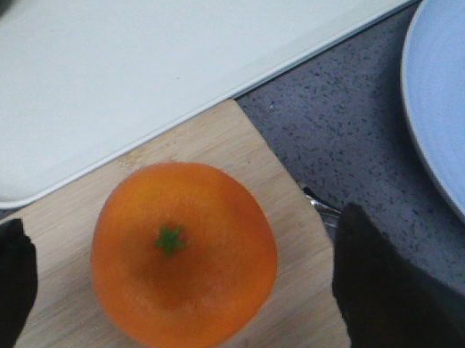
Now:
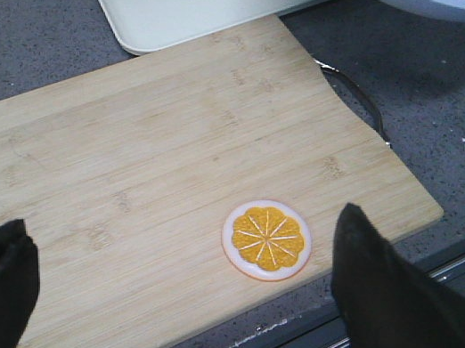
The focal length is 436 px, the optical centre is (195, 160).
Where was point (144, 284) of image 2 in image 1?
out of view
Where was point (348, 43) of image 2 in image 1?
[359, 138]
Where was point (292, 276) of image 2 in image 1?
out of view
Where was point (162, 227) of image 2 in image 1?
out of view
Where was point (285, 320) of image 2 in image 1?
out of view
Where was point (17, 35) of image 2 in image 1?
out of view
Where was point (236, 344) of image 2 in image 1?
out of view
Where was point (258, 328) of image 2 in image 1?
out of view
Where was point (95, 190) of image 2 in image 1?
out of view
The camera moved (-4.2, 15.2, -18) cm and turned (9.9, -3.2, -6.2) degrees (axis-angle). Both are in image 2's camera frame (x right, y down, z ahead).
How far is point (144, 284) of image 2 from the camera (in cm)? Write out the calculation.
Match in image 1: out of view, so can't triangulate
Depth ≈ 28.1 cm
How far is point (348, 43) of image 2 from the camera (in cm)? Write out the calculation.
Match in image 1: (359, 138)
Lens distortion: small
Without the rotation = (359, 138) rotated by (-9.9, 3.2, 6.2) degrees = (387, 234)
Parallax in y = 234 - 43 = 191 px
Pixels from centre = 234 - 160 = 74 px
Depth = (focal length * move down - pixels from centre * move ahead) / parallax = (436 * 15.2 - 74 * (-18)) / 191 = (6627.2 - (-1332)) / 191 = 7959.2 / 191 = 41.7 cm
